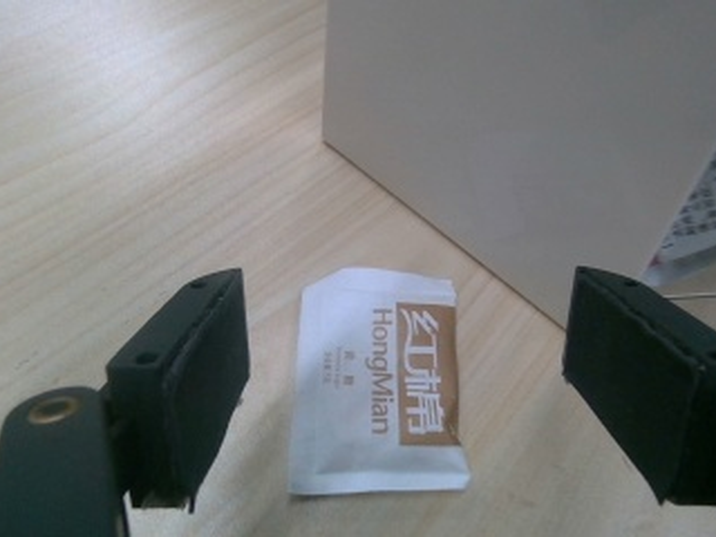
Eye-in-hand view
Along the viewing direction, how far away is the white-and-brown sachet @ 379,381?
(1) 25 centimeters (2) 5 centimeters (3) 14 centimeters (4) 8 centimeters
3
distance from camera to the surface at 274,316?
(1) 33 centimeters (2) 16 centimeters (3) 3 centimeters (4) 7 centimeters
2
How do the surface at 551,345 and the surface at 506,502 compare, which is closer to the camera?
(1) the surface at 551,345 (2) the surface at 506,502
2
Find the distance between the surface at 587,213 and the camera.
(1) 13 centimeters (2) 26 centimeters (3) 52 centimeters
1
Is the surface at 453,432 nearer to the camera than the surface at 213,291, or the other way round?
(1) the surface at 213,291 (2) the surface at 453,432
1
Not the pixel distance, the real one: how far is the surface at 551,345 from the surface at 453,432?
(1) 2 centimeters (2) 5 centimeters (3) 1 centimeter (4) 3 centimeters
2
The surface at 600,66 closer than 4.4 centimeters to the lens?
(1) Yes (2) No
2
